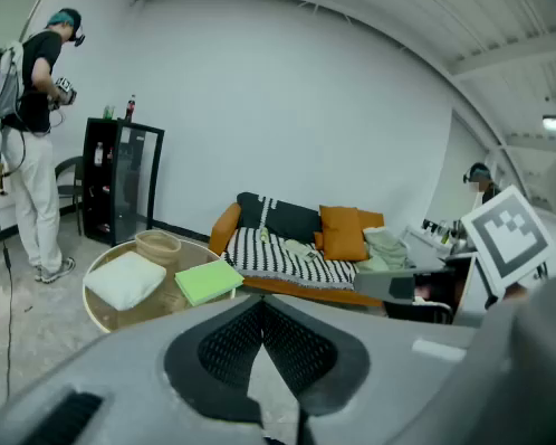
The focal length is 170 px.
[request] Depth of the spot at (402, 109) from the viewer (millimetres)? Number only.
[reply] 1385
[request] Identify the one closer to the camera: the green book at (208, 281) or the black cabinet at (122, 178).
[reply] green book
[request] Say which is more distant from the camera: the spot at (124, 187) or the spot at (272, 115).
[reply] spot at (272, 115)
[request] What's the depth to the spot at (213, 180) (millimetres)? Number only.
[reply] 1487
